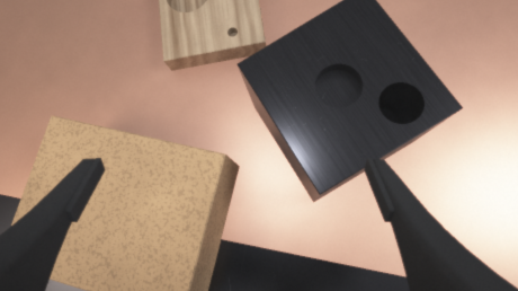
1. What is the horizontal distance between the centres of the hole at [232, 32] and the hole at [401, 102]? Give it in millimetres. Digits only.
117
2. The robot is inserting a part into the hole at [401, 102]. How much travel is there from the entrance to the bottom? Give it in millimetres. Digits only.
38
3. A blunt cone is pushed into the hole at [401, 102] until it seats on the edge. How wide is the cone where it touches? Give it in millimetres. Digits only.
20
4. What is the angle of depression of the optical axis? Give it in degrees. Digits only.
76
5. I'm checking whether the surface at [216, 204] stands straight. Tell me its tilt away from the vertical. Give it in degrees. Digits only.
1
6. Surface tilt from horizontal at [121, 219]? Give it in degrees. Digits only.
0
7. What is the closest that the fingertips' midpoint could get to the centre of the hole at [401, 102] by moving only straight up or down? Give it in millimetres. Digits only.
77
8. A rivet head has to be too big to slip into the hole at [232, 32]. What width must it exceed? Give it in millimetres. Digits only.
7
